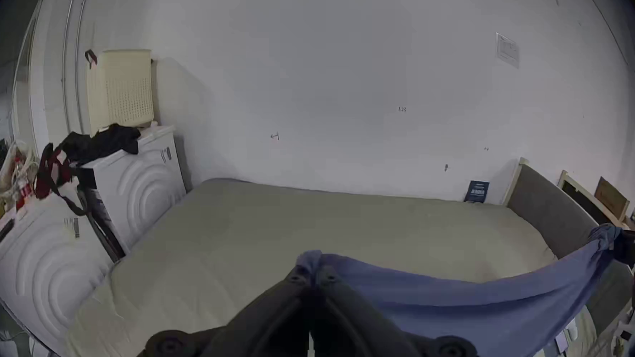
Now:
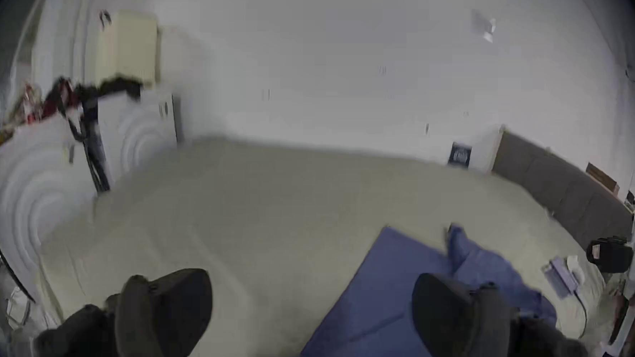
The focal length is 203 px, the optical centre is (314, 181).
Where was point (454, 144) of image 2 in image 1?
[472, 182]
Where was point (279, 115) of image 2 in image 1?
[290, 158]
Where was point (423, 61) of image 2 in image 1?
[445, 96]
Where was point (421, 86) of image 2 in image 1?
[442, 124]
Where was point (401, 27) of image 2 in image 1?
[423, 56]
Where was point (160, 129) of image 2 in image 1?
[165, 176]
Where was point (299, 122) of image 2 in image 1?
[310, 166]
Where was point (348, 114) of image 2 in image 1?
[363, 157]
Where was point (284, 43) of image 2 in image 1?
[291, 79]
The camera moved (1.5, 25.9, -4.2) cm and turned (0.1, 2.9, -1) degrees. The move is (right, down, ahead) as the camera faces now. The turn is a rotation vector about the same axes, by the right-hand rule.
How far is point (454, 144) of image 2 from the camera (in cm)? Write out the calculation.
In image 1: (472, 182)
Lens distortion: too large to triangulate
Estimated depth ≈ 112.0 cm
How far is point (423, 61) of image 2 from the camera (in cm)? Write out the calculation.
In image 1: (445, 96)
Lens distortion: too large to triangulate
Estimated depth ≈ 92.2 cm
